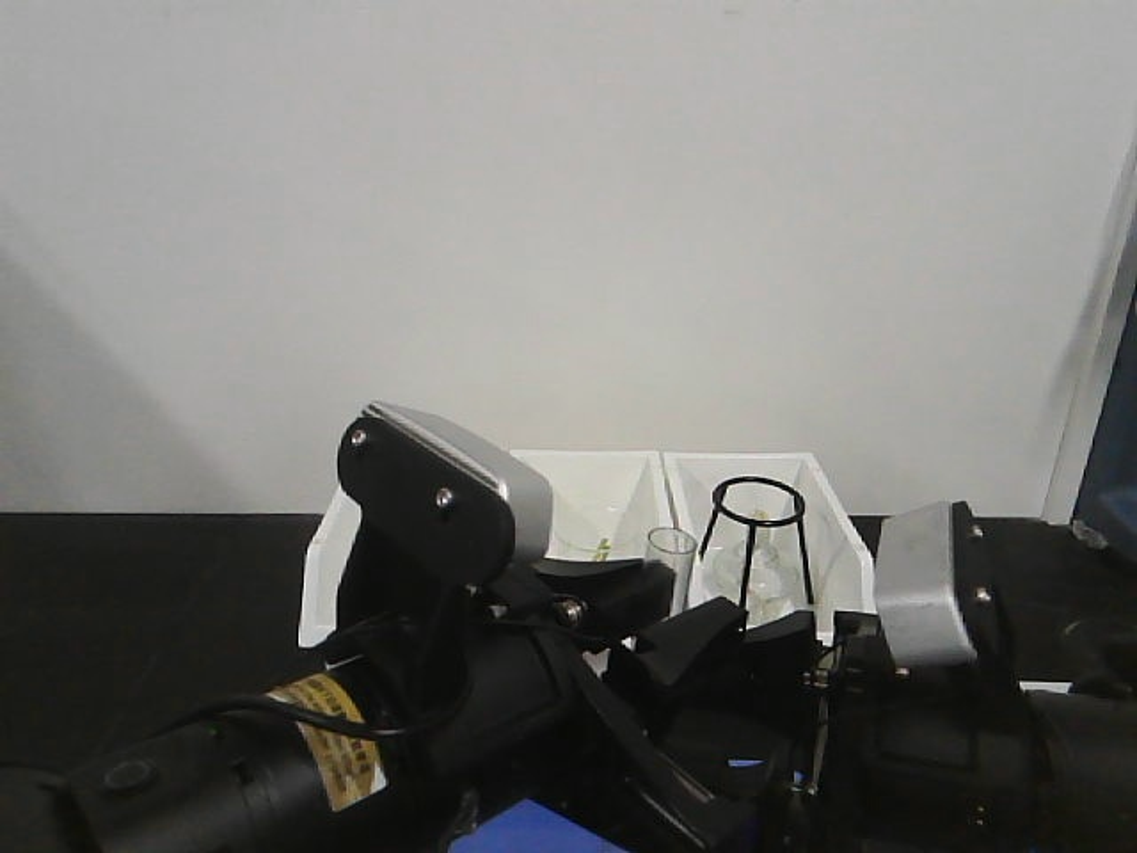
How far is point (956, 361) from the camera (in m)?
0.93
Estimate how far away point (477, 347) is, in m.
0.92
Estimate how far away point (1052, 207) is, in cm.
85.5
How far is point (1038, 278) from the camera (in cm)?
88.2
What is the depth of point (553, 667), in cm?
25.3
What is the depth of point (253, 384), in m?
0.94
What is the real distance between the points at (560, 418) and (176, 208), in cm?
44.1
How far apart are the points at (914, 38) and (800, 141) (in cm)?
13.0
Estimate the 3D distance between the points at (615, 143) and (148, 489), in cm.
64.5
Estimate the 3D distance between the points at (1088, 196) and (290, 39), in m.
0.77
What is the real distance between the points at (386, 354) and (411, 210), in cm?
15.4
